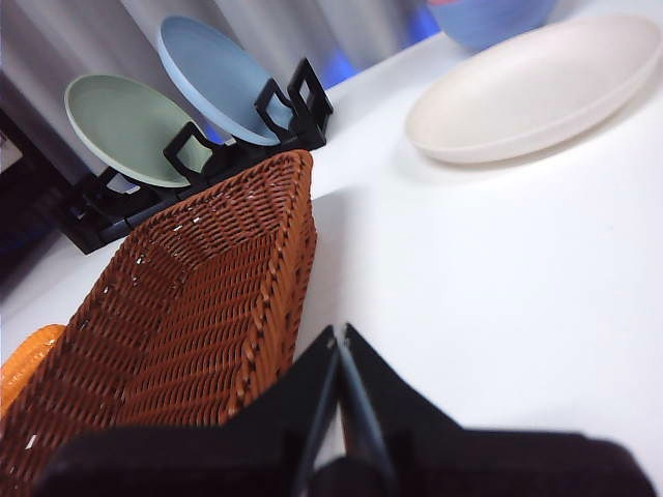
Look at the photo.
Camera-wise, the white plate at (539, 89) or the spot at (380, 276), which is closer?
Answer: The spot at (380, 276)
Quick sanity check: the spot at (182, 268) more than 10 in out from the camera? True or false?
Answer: True
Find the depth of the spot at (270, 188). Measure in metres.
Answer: 0.409 m
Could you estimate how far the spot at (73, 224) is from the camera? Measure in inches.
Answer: 26.8 in
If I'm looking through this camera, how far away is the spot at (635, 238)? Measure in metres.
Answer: 0.243 m
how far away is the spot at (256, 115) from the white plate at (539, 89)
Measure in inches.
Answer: 13.7 in
